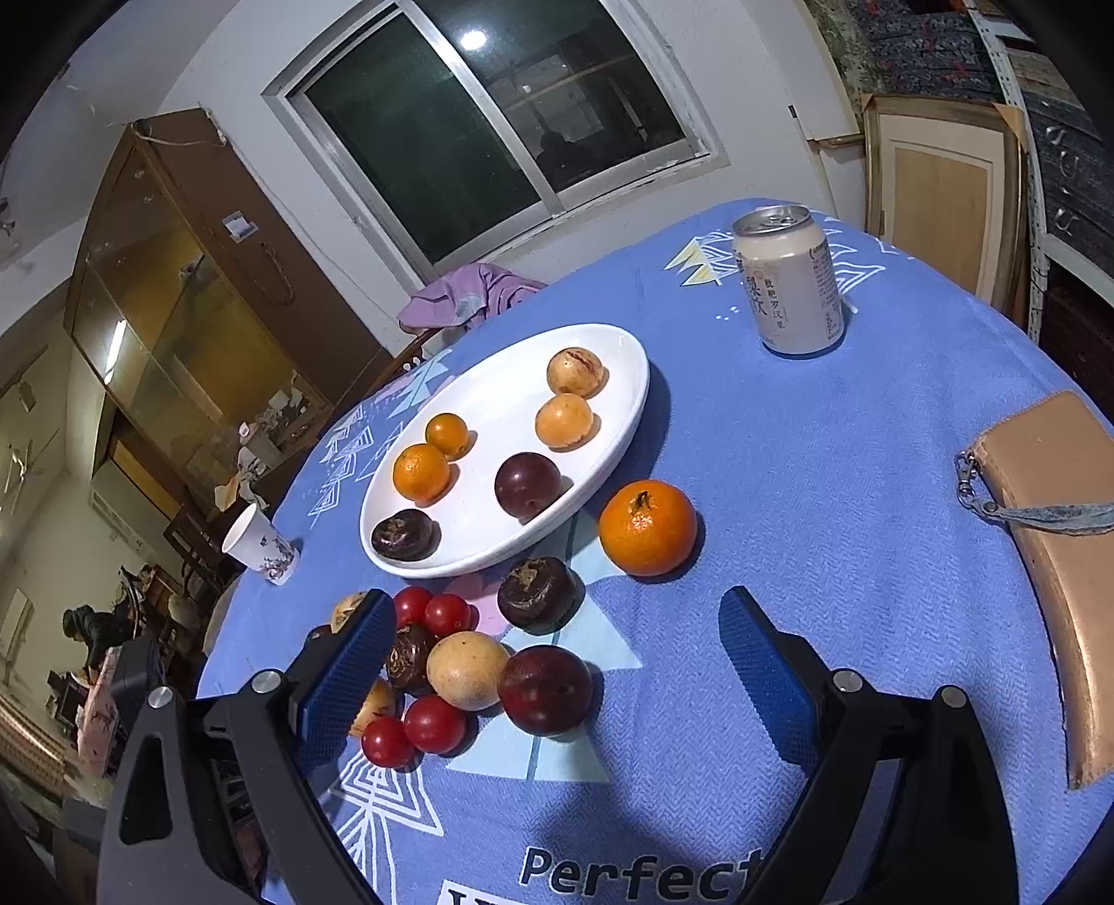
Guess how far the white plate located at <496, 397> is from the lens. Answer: 0.397 m.
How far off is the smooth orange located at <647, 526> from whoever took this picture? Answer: 0.180 m.
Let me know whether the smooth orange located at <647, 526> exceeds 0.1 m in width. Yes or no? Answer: No.
